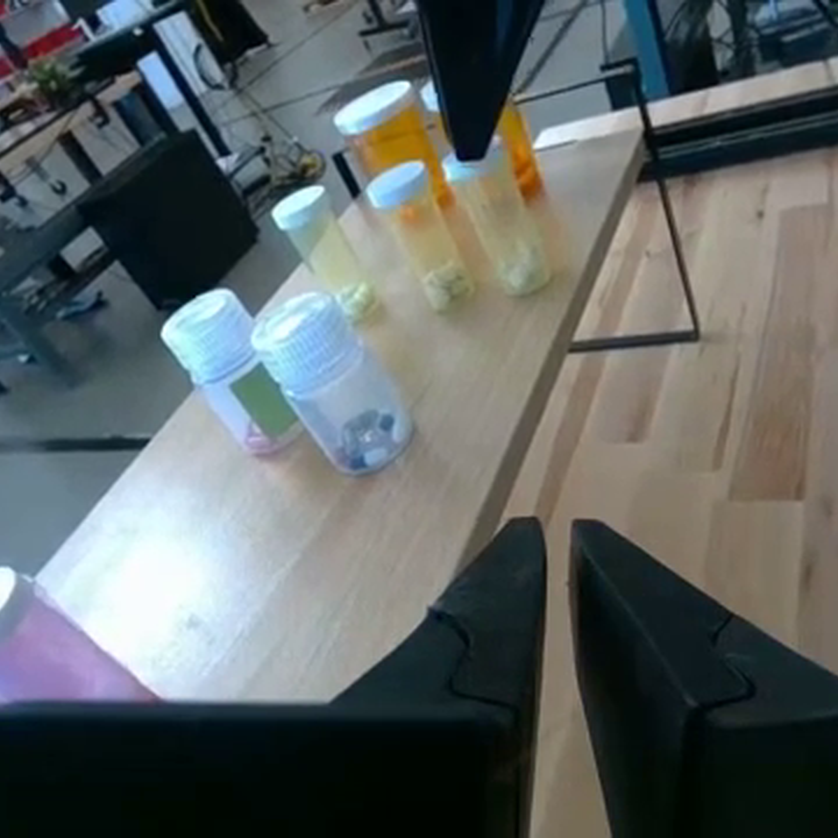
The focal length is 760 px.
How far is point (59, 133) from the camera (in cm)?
293.4
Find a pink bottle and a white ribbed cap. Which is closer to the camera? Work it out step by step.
Pink bottle: at (5, 641), depth ~ 18.5 cm
White ribbed cap: at (206, 329), depth ~ 27.8 cm
Comparison: 18.5 < 27.8
Closer to the camera: pink bottle
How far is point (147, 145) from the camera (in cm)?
336.9
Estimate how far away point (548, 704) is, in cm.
34.5
